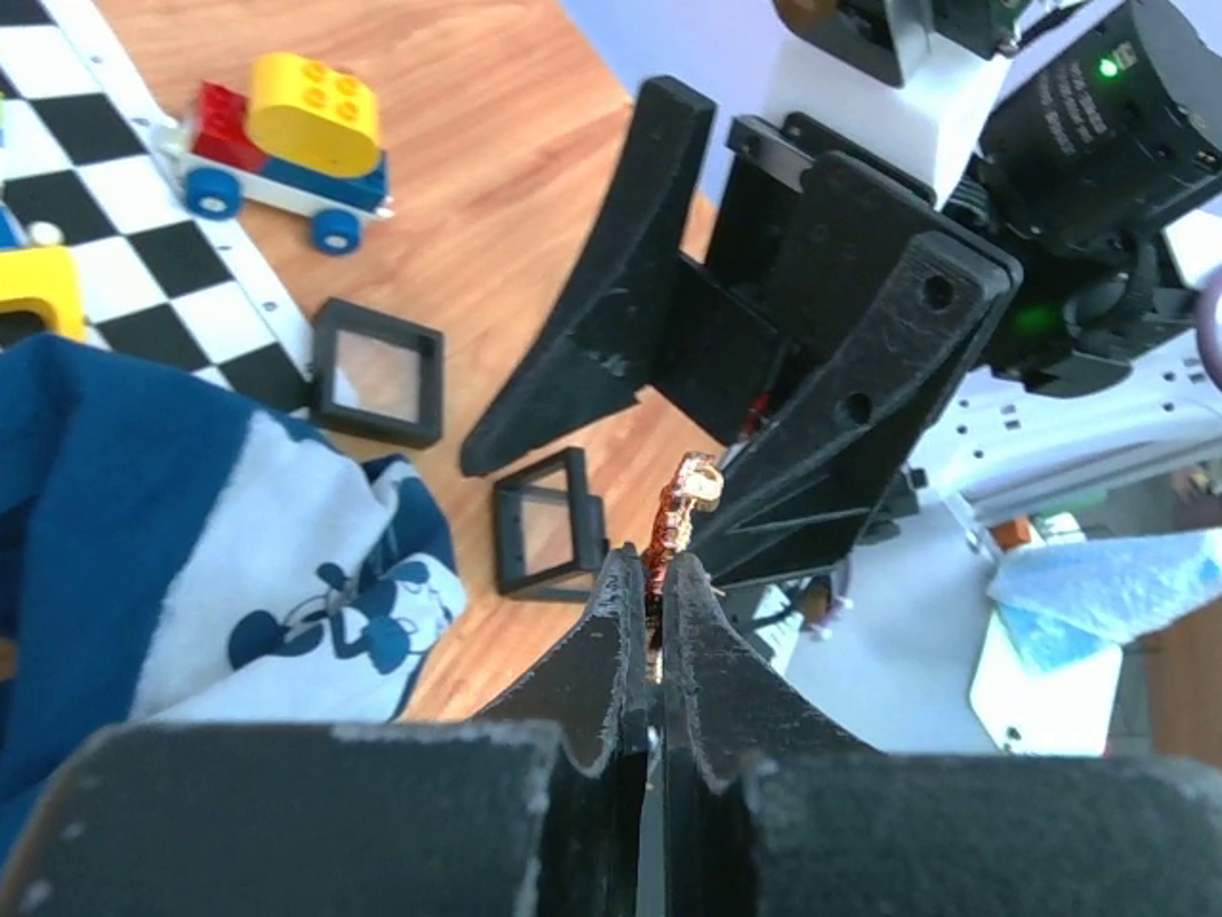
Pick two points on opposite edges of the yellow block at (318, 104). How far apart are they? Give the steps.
Actual size ≈ 5.0 cm
Opposite edges: (299, 165), (331, 67)
Size in the image = sqrt((331 - 299)^2 + (165 - 67)^2) = 103 px
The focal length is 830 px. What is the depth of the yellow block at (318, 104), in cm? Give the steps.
Depth = focal length * actual size / size in the image = 830 * 5.0 / 103 = 40.3 cm
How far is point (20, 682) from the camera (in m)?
0.266
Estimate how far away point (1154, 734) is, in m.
3.302
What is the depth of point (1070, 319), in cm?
29.8
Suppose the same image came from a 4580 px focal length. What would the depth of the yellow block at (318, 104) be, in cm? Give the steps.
Depth = focal length * actual size / size in the image = 4580 * 5.0 / 103 = 222.3 cm
